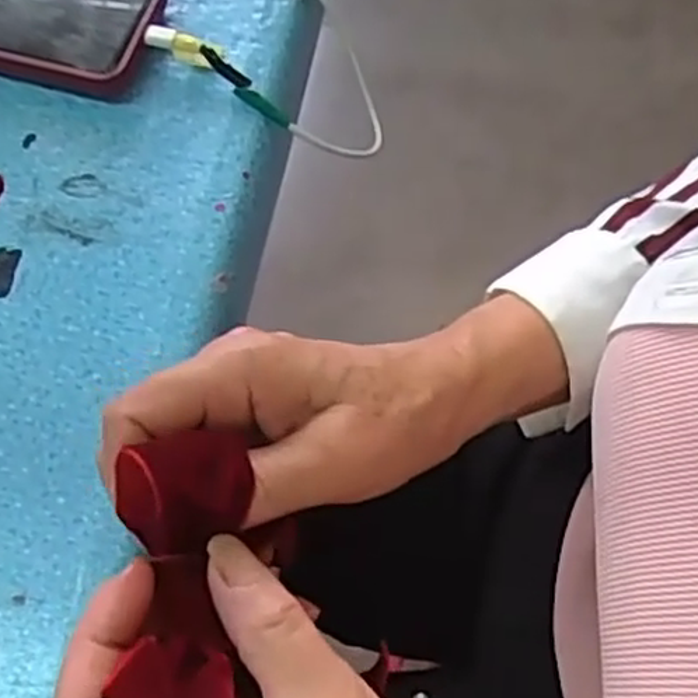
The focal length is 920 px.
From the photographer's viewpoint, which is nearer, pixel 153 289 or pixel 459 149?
pixel 153 289

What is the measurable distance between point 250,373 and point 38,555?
0.483 ft

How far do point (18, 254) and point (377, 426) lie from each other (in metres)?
0.22

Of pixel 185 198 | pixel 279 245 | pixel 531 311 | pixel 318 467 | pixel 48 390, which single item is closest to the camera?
pixel 318 467

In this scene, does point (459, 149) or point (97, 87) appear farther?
point (459, 149)

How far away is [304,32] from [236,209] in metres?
0.12

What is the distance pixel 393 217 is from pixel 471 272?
0.425 feet

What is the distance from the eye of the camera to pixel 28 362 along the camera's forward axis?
0.40 meters

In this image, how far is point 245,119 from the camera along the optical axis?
465mm

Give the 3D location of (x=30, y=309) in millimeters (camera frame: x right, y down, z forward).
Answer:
(-147, -18, 416)

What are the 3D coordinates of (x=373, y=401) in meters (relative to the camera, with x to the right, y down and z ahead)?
(0.008, 0.017, 0.296)

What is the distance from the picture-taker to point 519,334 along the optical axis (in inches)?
13.37

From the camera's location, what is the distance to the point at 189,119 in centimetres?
46.4

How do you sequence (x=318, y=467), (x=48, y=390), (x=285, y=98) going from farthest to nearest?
1. (x=285, y=98)
2. (x=48, y=390)
3. (x=318, y=467)

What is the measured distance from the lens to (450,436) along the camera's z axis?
32.6 centimetres

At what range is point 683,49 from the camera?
143.3 centimetres

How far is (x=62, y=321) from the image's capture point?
0.41 metres

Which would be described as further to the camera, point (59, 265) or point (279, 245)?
point (279, 245)

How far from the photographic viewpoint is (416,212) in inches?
49.61

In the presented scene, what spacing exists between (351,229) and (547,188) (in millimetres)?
291

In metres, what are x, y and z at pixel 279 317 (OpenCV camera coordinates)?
(-0.097, -0.044, 1.277)

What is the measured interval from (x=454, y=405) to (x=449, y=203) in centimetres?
98.6

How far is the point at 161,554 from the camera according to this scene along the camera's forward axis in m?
0.28
